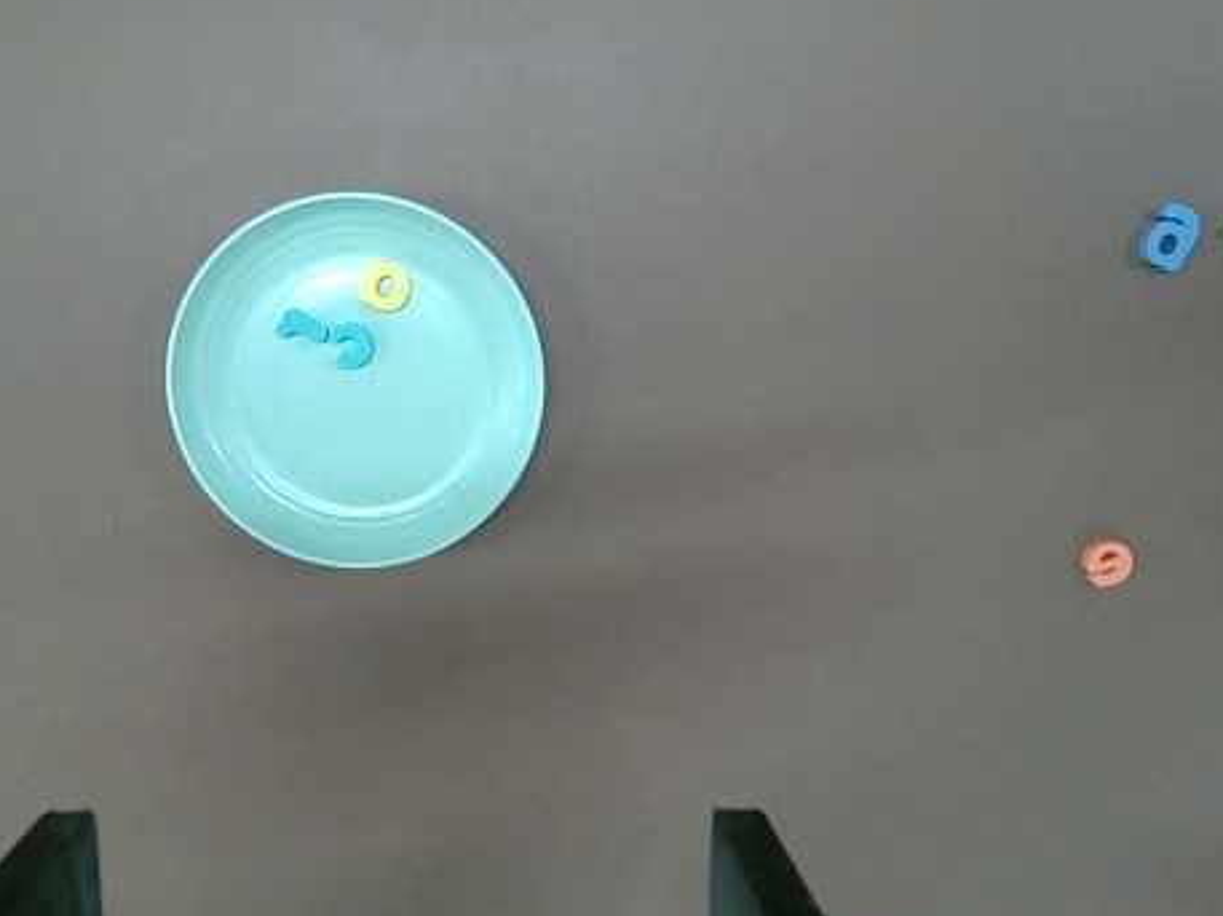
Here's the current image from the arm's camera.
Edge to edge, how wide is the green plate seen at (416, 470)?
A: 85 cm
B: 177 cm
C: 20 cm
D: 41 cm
C: 20 cm

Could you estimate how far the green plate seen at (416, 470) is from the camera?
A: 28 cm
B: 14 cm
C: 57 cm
C: 57 cm

